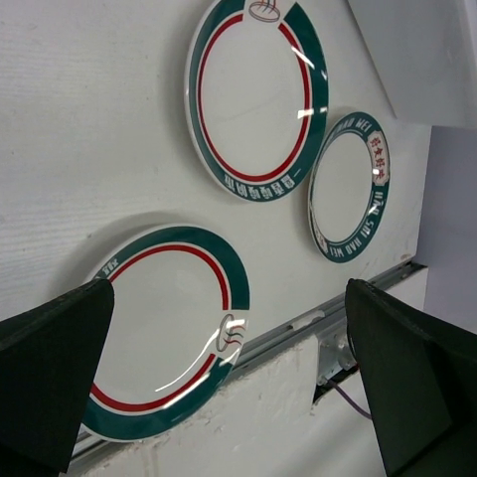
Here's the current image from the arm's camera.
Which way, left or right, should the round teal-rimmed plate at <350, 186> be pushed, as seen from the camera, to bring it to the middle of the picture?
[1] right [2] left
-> 2
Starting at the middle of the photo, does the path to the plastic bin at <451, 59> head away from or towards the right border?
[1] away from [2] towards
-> 2
